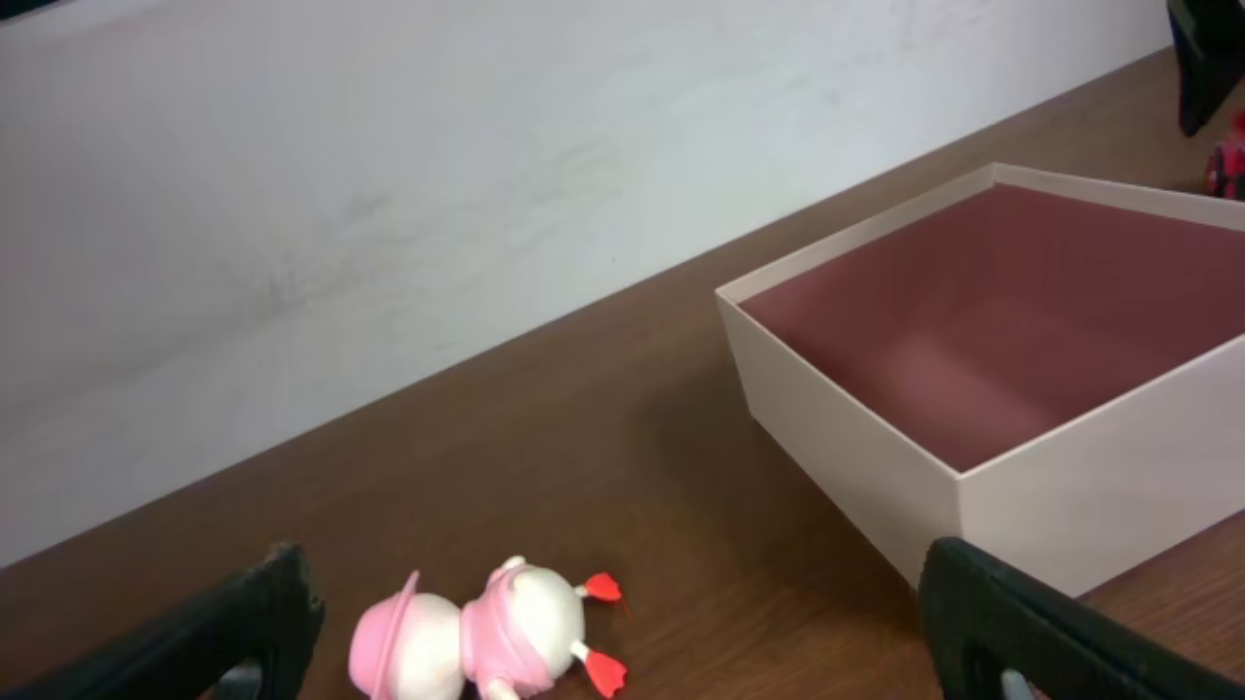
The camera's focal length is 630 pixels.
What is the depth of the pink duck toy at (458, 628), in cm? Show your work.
Real span ≈ 10.2 cm
Opposite edges: (356, 628), (582, 628)
Span in pixels = 582 - 356 = 226 px
Distance from the camera = focal length × real span / span in pixels = 630 × 10.2 / 226 = 28.4 cm
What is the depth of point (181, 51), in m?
0.473
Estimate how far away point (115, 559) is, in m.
0.528
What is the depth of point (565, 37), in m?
0.542
